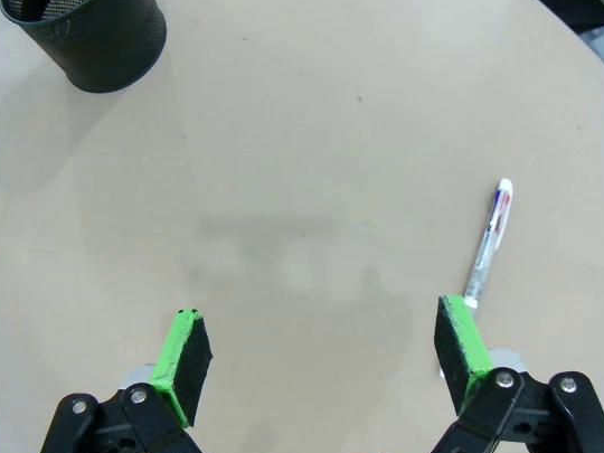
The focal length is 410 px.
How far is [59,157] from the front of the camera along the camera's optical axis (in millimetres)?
232

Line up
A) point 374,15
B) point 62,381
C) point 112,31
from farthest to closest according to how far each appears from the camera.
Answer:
point 374,15
point 62,381
point 112,31

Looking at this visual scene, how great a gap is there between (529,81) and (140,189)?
29.7 centimetres

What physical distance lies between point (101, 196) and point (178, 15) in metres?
0.134

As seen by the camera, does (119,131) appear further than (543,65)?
No

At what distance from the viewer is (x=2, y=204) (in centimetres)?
22.5

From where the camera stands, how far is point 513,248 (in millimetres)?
260

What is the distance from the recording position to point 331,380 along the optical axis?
24.1 cm

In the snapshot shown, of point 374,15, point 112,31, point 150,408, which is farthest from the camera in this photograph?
point 374,15

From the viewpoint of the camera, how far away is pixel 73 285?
0.747ft

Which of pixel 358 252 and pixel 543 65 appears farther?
pixel 543 65

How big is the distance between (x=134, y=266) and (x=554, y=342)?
0.302 m

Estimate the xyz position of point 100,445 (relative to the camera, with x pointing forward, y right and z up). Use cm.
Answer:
(8.3, -5.1, -5.5)

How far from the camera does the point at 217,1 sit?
0.820 feet

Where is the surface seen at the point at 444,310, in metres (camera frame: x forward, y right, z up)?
(0.117, 0.043, -0.026)

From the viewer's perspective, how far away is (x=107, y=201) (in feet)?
0.767

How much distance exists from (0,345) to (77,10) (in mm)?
222

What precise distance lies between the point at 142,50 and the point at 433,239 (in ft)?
0.724

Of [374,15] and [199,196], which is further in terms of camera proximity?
[374,15]

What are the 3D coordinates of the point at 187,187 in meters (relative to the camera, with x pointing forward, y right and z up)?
(0.240, -0.070, 0.024)

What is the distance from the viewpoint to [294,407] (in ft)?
0.779

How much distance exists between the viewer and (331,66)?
0.255m

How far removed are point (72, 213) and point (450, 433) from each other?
243 millimetres
